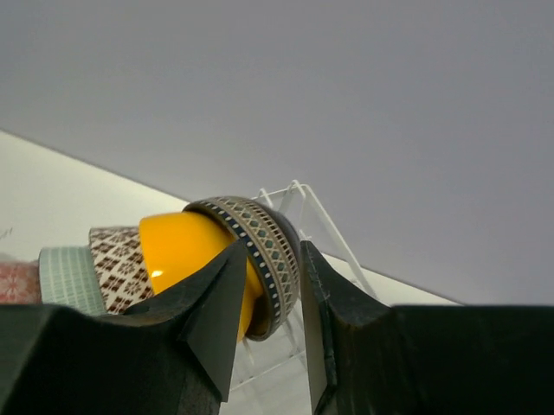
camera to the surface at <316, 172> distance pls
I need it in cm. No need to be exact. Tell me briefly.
From the lens, the surface at <316, 172> is about 48 centimetres away.
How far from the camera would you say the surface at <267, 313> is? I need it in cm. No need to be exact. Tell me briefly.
The camera sees the surface at <267, 313> at a depth of 22 centimetres.
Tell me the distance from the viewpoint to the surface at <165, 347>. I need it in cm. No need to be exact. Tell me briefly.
The surface at <165, 347> sits 5 centimetres from the camera.
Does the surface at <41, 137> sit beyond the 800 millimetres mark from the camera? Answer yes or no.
no
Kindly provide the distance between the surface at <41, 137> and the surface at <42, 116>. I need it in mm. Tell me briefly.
The distance of the surface at <41, 137> from the surface at <42, 116> is about 64 millimetres.
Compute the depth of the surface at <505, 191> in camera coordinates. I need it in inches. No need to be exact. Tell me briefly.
The depth of the surface at <505, 191> is 16 inches.
